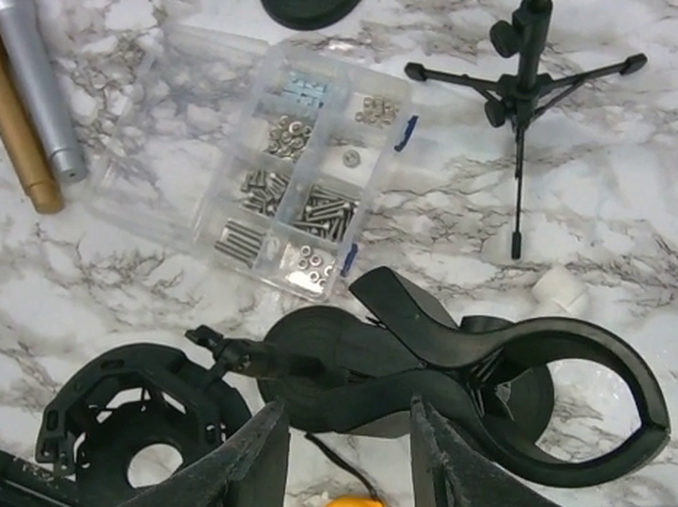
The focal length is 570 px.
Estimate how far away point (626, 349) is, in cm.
14.0
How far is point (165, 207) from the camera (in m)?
0.544
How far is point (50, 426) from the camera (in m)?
0.273
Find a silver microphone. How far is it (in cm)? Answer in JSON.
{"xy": [24, 23], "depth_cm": 56.1}
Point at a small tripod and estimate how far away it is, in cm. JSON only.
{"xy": [511, 96], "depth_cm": 42.8}
